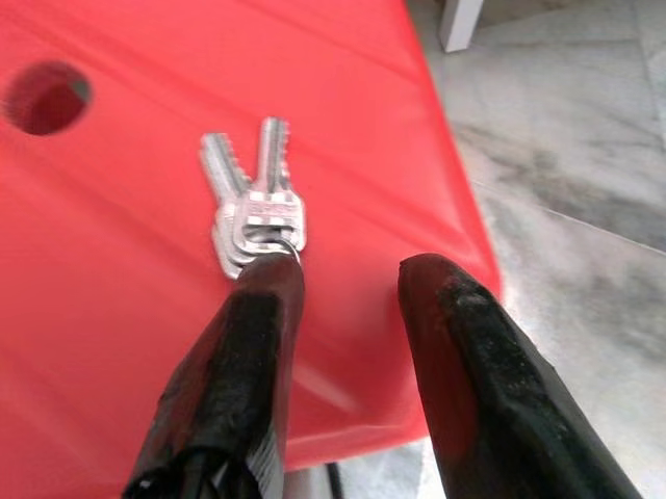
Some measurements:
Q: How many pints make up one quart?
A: Two pints
Q: Camera distance of pixel (x=195, y=78)? A rough figure will do. Don't use digits.
A: Fifteen centimetres
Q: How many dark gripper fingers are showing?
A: Two dark gripper fingers are showing.
Q: What's the depth of pixel (x=65, y=57) in this frame? A rough figure will do. Don't use digits.
A: Sixteen centimetres
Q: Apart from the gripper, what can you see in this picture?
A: I can see silver keys on a ring, a red surface with a round hole, a grey and white marbled floor, and part of a white leg.
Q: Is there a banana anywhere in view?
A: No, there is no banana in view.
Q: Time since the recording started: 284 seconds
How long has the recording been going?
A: 284 seconds
Q: Give me the depth of the keys near (x=254, y=212). A rough figure will do. Don't use digits.
A: Twelve centimetres
